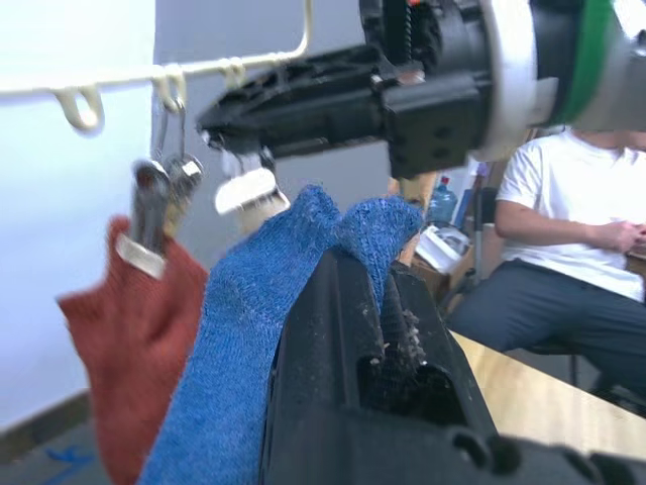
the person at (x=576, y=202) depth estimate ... 987 millimeters.
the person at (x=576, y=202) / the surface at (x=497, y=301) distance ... 329 millimeters.
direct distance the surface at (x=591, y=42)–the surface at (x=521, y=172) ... 980 millimeters.
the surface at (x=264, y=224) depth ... 136 millimeters.
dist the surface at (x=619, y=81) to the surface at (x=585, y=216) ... 1008 millimeters.
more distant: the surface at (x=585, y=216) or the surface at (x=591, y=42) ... The surface at (x=585, y=216).
